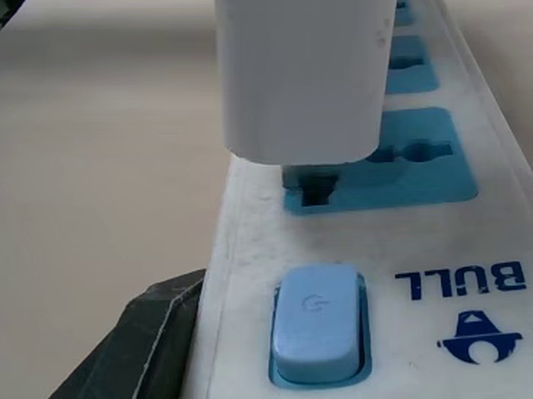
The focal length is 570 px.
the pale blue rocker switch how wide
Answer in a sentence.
From the image, the width of the pale blue rocker switch is estimated at 1.1 centimetres.
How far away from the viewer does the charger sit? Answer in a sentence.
In camera coordinates, the charger has a depth of 7.0 centimetres.
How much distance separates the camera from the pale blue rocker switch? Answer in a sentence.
The picture puts the pale blue rocker switch at a depth of 7.0 centimetres.
